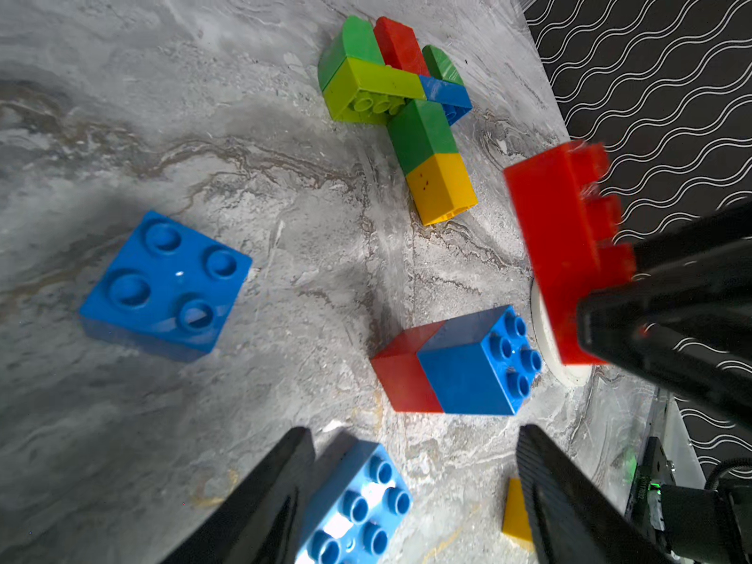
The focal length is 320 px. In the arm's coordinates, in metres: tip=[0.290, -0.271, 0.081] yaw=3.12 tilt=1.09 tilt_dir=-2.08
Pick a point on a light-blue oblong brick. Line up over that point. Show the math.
Light-blue oblong brick: at (355, 502)
Going straight down, the gripper lands at: (313, 438)
Gap right in the image ≈ 0.011 m
Gap up in the image ≈ -0.021 m
Image right, in the arm's axes = (cos(yaw), sin(yaw)) = (cos(3.12), sin(3.12)) = (-1.000, 0.022)
Image up, in the arm's axes = (-sin(yaw), cos(yaw)) = (-0.022, -1.000)
Move = gap right × image right + gap up × image up = 0.011 × (-1.000, 0.022) + (-0.021) × (-0.022, -1.000) = (-0.011, 0.021) m
Goal = tip + move = (0.290, -0.271) + (-0.011, 0.021) = (0.279, -0.250) m
Distance to move = √((-0.011)² + 0.021²) = 0.024 m
Lined up already (within 0.02 m)? 0.024 ≥ 0.02, so no
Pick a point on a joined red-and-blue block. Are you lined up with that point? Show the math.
Joined red-and-blue block: at (457, 366)
Going straight down, the gripper lands at: (313, 438)
Gap right in the image ≈ 0.034 m
Gap up in the image ≈ 0.027 m
Image right, in the arm's axes = (cos(yaw), sin(yaw)) = (cos(3.12), sin(3.12)) = (-1.000, 0.022)
Image up, in the arm's axes = (-sin(yaw), cos(yaw)) = (-0.022, -1.000)
Move = gap right × image right + gap up × image up = 0.034 × (-1.000, 0.022) + 0.027 × (-0.022, -1.000) = (-0.035, -0.026) m
Goal = tip + move = (0.290, -0.271) + (-0.035, -0.026) = (0.255, -0.297) m
Distance to move = √((-0.035)² + (-0.026)²) = 0.044 m
Lined up (within 0.02 m)? 0.044 ≥ 0.02, so no
